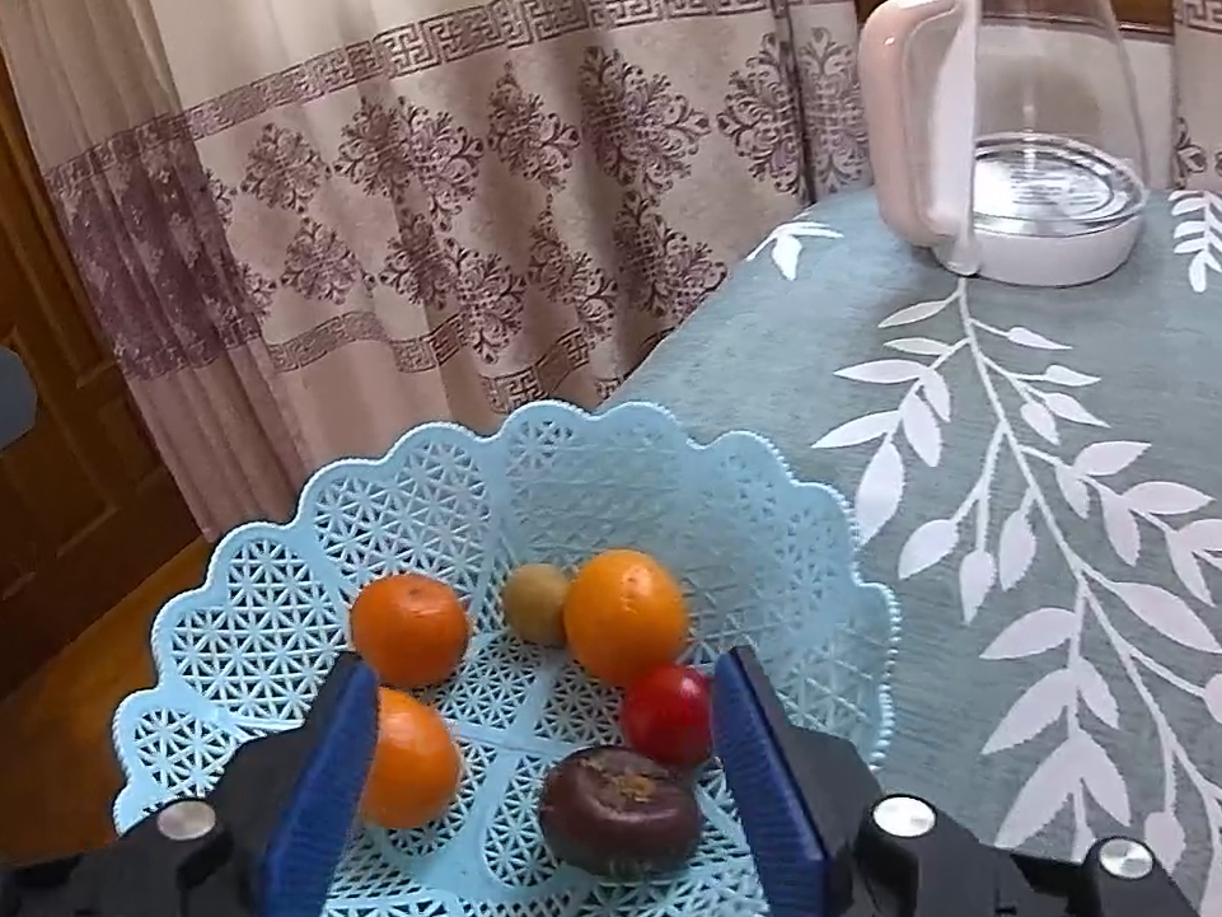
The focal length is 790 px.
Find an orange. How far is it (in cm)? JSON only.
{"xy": [626, 606], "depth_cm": 22.8}
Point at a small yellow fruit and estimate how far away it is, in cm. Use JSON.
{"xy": [534, 594], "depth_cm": 25.8}
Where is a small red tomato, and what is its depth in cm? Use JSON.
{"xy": [668, 697], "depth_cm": 20.7}
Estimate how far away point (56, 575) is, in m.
1.535
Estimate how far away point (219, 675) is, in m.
0.235
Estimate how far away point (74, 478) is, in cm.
152.8
